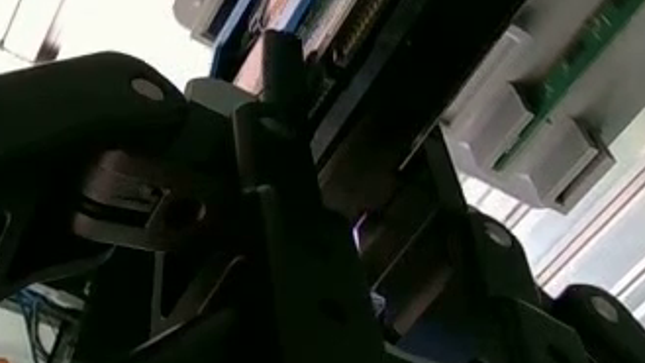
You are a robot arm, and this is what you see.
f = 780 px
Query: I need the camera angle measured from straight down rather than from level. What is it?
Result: around 33 degrees
